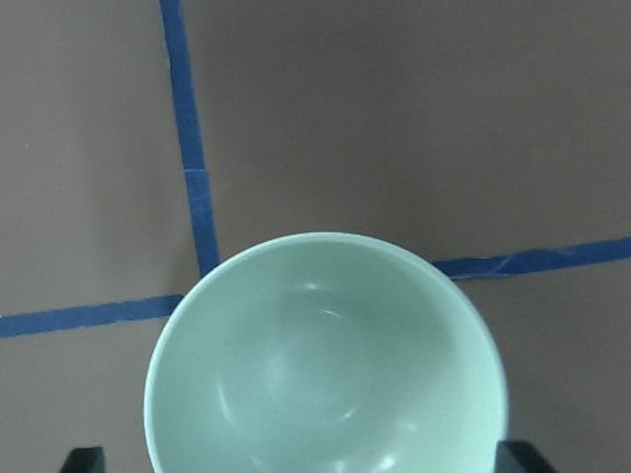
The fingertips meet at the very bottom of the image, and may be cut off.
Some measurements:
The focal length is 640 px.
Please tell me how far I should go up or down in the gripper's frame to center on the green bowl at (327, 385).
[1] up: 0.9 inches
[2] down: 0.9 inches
[2]
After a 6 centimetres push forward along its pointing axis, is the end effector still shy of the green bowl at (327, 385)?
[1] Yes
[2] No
[1]
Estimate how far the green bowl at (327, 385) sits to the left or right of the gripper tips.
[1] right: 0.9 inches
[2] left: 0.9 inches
[1]
